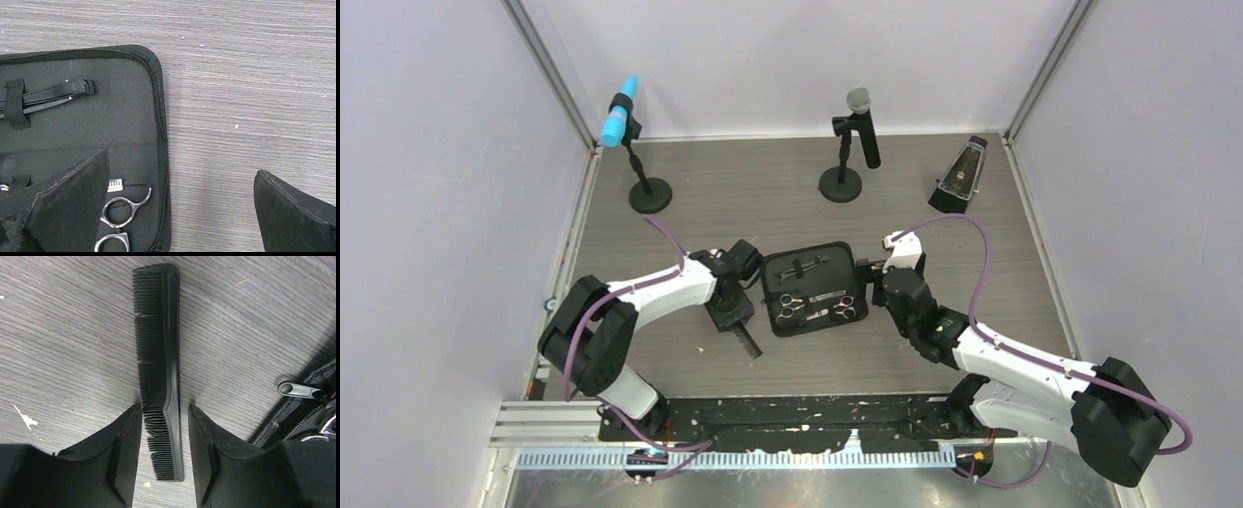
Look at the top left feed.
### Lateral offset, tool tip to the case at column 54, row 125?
Close to 11.3 centimeters to the left.

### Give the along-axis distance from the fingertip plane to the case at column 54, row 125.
The case at column 54, row 125 is 9.2 centimeters ahead.

